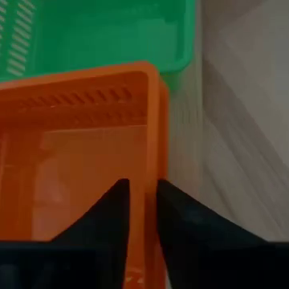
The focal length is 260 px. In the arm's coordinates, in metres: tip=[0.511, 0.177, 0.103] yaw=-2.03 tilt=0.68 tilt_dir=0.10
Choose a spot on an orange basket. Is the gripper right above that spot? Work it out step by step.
Orange basket: pixel (42, 161)
Going straight down, the gripper lands at: (188, 197)
Error right in the image ≈ -0.094 m
Error up in the image ≈ 0.025 m
Image right, in the arm's axes = (cos(yaw), sin(yaw)) = (cos(-2.03), sin(-2.03)) = (-0.443, -0.896)
Image up, in the arm's axes = (-sin(yaw), cos(yaw)) = (0.896, -0.443)
Move = error right × image right + error up × image up = -0.094 × (-0.443, -0.896) + 0.025 × (0.896, -0.443) = (0.064, 0.073) m
Target = tip + move = (0.511, 0.177) + (0.064, 0.073) = (0.575, 0.250) m
Distance to move = √(0.064² + 0.073²) = 0.097 m
Lined up (within 0.02 m)? 0.097 ≥ 0.02, so no
